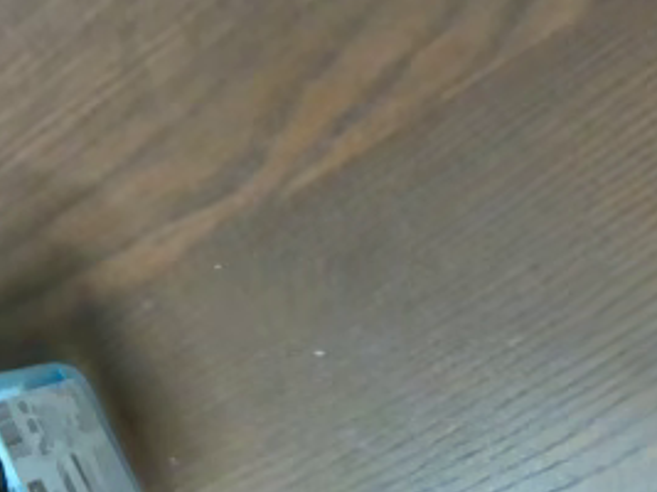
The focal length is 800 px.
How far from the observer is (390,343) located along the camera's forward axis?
31.2 centimetres

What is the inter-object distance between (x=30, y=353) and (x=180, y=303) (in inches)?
3.14

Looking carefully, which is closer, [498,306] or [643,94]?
[643,94]

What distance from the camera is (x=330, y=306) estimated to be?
1.050 ft

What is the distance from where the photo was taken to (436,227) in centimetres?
30.4

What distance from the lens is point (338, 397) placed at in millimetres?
320

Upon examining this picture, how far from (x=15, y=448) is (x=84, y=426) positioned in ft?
0.132

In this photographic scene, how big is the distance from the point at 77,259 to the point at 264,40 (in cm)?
12.7

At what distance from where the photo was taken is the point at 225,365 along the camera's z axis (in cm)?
33.7

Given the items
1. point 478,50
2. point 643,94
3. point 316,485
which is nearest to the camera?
point 643,94

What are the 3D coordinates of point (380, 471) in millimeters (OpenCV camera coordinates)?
(21, 89, 316)

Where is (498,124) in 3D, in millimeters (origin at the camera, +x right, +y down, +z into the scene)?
(64, -46, 294)

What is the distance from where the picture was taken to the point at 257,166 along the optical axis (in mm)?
329

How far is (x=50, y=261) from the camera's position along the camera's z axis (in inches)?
14.40

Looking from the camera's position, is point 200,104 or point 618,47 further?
point 200,104

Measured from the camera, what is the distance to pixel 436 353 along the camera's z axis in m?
0.306

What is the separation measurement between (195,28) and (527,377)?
195 millimetres

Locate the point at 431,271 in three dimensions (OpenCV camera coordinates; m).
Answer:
(0.040, 0.010, 0.305)

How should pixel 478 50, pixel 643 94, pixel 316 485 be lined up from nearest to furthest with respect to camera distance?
pixel 643 94
pixel 478 50
pixel 316 485

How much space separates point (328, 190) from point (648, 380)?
0.460ft

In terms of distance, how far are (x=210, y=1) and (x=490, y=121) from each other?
128 mm

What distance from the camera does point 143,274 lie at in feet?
1.145

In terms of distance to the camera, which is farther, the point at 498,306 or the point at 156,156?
the point at 156,156
